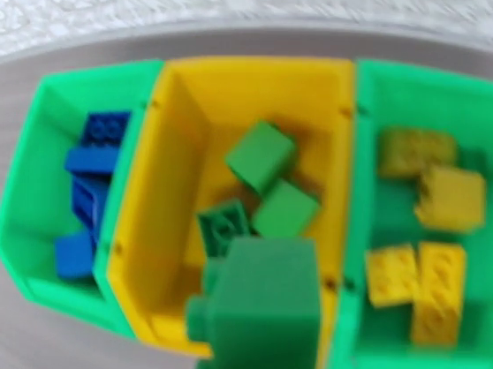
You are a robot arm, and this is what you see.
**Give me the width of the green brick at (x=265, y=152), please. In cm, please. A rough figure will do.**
4 cm

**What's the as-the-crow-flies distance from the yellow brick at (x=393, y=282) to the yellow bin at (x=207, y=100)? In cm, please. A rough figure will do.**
17 cm

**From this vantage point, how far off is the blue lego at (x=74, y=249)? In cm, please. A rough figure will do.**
25 cm

